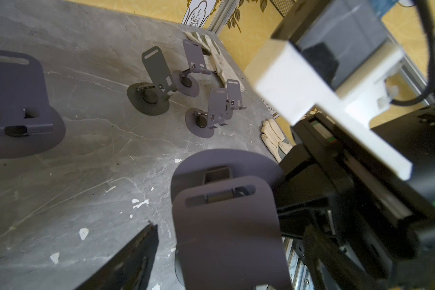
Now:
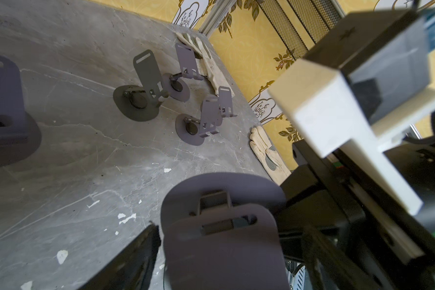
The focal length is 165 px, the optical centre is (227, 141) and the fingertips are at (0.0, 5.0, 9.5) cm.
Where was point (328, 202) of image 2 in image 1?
[319, 174]
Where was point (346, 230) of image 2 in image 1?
[336, 199]
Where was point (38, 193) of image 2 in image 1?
[63, 177]
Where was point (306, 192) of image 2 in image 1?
[300, 167]
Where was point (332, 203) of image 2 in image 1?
[322, 175]
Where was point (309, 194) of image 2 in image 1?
[302, 169]
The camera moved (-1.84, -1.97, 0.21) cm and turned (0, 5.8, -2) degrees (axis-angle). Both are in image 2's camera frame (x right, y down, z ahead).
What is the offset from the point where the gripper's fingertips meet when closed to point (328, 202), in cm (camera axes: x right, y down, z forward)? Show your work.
Same point in image 1: (319, 174)
Lens distortion: small
Corrected for the turn = (319, 174) rotated by (0, -5.8, 2) degrees = (297, 175)
Shift in x = 297 - 328 = -31 px
Pixels from centre = 297 - 227 = 70 px
Depth = (focal length × move right - pixels from centre × move ahead) / shift = (165 × (-1.84) - 70 × 0.21) / (-31) = (-303.6 - 14.7) / (-31) = -318.3 / (-31) = 10.3 cm
Right of the camera ≈ 6.3 cm
Down from the camera ≈ 3.6 cm
Offset = (right, down, depth) - fingertips = (6.3, 3.6, 10.3) - (0.0, 5.0, 9.5) = (6.3, -1.4, 0.8) cm
Between the fingers? no
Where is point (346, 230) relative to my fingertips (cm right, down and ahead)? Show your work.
Same point in image 1: (336, 199)
Lens distortion: small
Corrected for the turn = (336, 199) rotated by (0, -5.8, 2) degrees = (312, 199)
Shift in x = 312 - 346 = -34 px
Pixels from centre = 312 - 227 = 85 px
Depth = (focal length × move right - pixels from centre × move ahead) / shift = (165 × (-1.84) - 85 × 0.21) / (-34) = (-303.6 - 17.85) / (-34) = -321.45 / (-34) = 9.5 cm
Right of the camera ≈ 6.8 cm
Down from the camera ≈ 4.8 cm
Offset = (right, down, depth) - fingertips = (6.8, 4.8, 9.5) - (0.0, 5.0, 9.5) = (6.8, -0.2, 0.0) cm
Between the fingers? no
